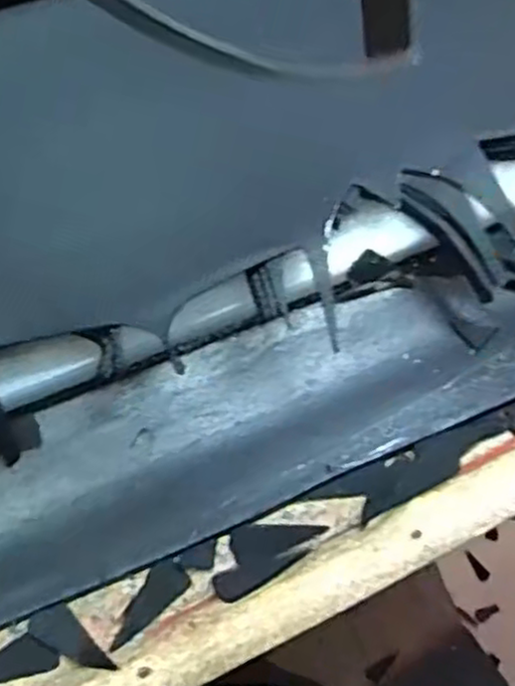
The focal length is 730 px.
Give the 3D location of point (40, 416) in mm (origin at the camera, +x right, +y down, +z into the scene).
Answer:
(-161, 54, 519)

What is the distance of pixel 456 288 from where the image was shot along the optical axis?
637 mm

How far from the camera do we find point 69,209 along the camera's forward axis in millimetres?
534

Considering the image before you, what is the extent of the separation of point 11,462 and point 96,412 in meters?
0.074

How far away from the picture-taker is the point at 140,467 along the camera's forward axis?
516mm

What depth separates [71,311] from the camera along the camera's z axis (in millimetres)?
494

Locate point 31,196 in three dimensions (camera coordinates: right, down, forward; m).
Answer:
(-0.166, -0.107, 0.524)

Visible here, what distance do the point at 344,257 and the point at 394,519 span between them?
210 mm

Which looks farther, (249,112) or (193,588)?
(249,112)

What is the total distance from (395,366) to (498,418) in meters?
0.084

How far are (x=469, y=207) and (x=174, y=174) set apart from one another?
0.754 ft

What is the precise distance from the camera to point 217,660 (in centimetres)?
43.3

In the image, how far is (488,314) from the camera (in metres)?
0.630

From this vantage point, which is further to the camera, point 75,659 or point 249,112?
point 249,112

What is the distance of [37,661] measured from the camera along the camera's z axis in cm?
43.7

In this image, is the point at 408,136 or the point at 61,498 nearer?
the point at 61,498

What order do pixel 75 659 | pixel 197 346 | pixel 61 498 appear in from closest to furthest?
pixel 75 659, pixel 61 498, pixel 197 346

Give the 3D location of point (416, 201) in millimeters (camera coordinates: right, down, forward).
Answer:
(119, -107, 597)

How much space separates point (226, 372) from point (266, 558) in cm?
14.7

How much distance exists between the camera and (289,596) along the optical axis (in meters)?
0.465

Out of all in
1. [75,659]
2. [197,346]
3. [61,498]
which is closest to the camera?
[75,659]

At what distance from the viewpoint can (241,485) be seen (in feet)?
1.690

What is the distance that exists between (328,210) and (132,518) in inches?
10.54
